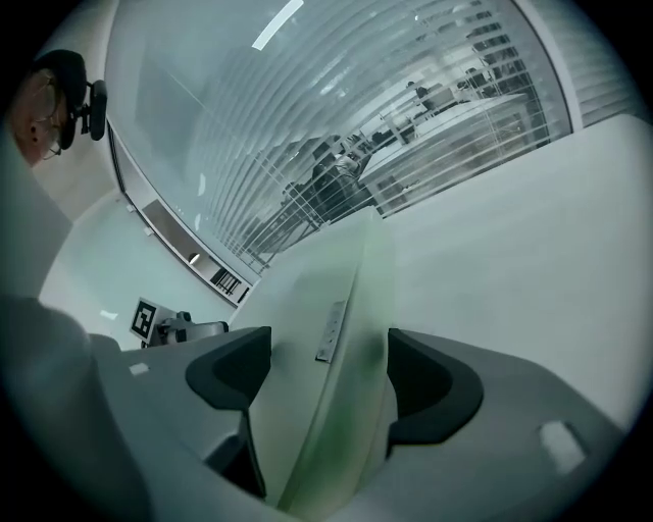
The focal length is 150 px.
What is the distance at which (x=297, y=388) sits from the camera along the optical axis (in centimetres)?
6.9

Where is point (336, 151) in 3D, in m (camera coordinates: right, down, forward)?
(0.014, -0.179, 0.234)

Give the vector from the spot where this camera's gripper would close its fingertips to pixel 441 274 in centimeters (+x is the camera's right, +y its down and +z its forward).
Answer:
(11.9, -3.4, 2.5)

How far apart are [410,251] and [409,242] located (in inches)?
0.72

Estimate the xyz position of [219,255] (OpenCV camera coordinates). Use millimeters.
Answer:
(-498, -1, 624)

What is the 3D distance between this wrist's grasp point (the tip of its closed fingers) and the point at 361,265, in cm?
5.6

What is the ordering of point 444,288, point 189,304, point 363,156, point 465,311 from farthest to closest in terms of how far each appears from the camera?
point 189,304 > point 363,156 > point 444,288 > point 465,311

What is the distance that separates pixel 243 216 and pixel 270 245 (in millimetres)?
122

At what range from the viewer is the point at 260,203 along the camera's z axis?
0.37m

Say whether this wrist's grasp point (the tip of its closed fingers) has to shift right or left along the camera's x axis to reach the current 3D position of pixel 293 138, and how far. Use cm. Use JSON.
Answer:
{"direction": "left", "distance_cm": 5.6}

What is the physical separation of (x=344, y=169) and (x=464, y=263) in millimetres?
232

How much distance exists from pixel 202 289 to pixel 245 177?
1417 mm

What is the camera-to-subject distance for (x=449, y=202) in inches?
7.30

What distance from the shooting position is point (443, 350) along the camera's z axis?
0.05 m

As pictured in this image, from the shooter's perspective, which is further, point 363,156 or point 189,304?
point 189,304

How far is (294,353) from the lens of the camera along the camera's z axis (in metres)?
0.09

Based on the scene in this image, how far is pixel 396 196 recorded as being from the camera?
0.25 m

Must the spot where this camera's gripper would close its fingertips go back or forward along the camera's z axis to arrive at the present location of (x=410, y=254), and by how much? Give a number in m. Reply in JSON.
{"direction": "forward", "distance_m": 0.070}

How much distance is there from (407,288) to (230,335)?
15.7 cm

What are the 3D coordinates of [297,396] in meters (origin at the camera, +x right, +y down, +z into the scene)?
(-0.017, 0.076, 0.065)

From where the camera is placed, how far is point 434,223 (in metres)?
0.18

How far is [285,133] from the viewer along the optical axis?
0.766 feet

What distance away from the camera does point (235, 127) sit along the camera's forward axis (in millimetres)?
240

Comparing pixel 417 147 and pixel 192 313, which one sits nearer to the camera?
pixel 417 147

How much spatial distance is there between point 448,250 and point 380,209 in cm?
16.0

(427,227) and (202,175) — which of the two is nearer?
(427,227)

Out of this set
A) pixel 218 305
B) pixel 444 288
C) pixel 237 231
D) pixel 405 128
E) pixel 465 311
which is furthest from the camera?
pixel 218 305
